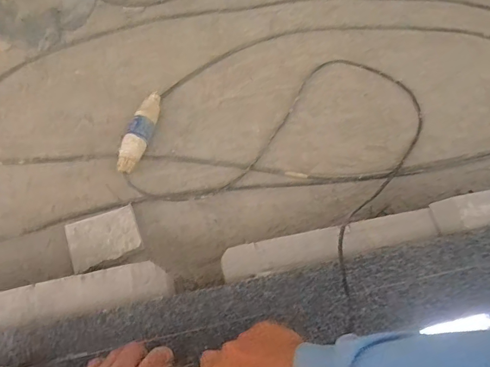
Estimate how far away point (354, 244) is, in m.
0.601
